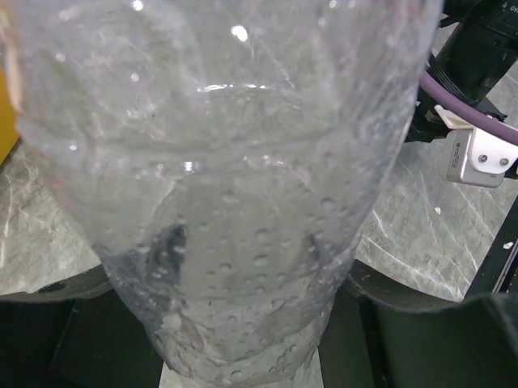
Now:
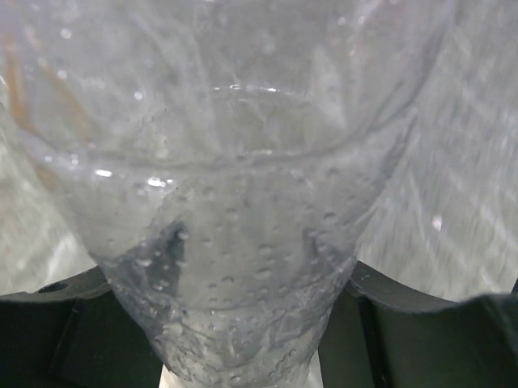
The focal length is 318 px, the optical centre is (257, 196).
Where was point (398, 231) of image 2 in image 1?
[411, 213]
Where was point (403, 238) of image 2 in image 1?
[414, 219]
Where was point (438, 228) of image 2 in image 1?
[438, 213]
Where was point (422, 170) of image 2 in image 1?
[430, 170]
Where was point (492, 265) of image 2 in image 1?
[472, 242]
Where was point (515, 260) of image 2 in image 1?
[487, 240]
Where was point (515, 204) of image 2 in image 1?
[490, 201]
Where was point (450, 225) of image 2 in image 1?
[447, 212]
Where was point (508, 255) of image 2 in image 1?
[483, 236]
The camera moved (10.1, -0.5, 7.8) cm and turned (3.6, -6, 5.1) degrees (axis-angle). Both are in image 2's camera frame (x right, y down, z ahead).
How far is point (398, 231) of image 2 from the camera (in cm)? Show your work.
In image 1: (411, 213)
Lens distortion: small
Without the rotation = (411, 213) rotated by (-3.6, 6, -5.1) degrees = (457, 219)
Parallax in x = 457 - 398 = 59 px
Pixels from centre = 457 - 257 = 200 px
Depth = (focal length × move right - pixels from centre × move ahead) / parallax = (318 × 10.1 - 200 × 7.8) / 59 = (3211.8 - 1560) / 59 = 1651.8 / 59 = 28.0 cm
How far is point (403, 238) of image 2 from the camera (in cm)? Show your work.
In image 1: (414, 219)
Lens distortion: small
Without the rotation = (414, 219) rotated by (-3.6, 6, -5.1) degrees = (461, 225)
Parallax in x = 461 - 403 = 58 px
Pixels from centre = 461 - 257 = 204 px
Depth = (focal length × move right - pixels from centre × move ahead) / parallax = (318 × 10.1 - 204 × 7.8) / 58 = (3211.8 - 1591.2) / 58 = 1620.6 / 58 = 27.9 cm
